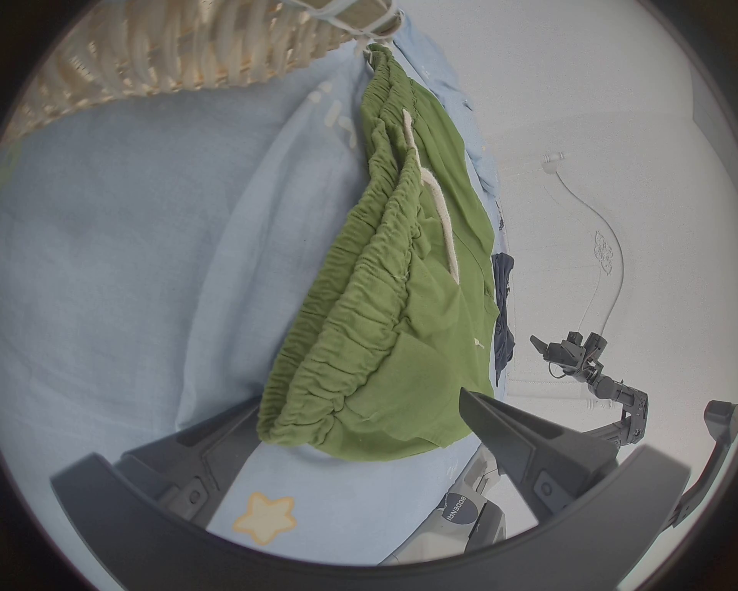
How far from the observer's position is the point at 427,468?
0.186 metres

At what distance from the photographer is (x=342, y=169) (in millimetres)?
111

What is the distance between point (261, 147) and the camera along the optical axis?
0.073 m

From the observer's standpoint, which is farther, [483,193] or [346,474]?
[483,193]

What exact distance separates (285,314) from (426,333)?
0.077 meters

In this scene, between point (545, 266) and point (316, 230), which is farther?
point (545, 266)

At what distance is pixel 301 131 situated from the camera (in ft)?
0.294

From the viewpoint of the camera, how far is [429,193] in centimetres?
14.7

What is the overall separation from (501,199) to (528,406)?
3.826 feet

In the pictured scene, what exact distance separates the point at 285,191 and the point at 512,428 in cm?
13.6

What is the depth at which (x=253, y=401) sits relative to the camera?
67 millimetres

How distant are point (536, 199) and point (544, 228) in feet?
0.657

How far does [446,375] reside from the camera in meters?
0.115

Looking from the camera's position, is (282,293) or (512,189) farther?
(512,189)

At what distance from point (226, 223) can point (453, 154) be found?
0.249 m

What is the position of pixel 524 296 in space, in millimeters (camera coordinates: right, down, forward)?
(784, 6, 845)

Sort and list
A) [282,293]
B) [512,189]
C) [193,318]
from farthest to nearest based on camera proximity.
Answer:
[512,189], [282,293], [193,318]

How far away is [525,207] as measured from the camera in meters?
0.913

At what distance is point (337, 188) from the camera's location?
10.8 cm

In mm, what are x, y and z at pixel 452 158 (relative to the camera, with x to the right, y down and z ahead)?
(97, -159, 193)

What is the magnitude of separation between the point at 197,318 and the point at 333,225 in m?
0.078

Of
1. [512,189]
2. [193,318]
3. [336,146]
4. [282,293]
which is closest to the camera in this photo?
[193,318]

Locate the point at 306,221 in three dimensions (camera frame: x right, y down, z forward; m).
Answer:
(-0.031, -0.037, 0.093)
